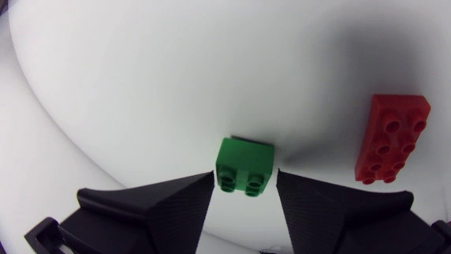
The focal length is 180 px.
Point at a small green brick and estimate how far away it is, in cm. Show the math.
Location: (244, 162)
Opposite edges: (216, 162), (271, 173)
Size in pixels = √((271 − 216)² + (173 − 162)²) = 56 px
True size ≈ 3.2 cm
Depth = focal length × true size / size in pixels = 180 × 3.2 / 56 = 10.3 cm
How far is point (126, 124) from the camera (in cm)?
14.2
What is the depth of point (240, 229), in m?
0.332
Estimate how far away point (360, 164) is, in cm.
8.6
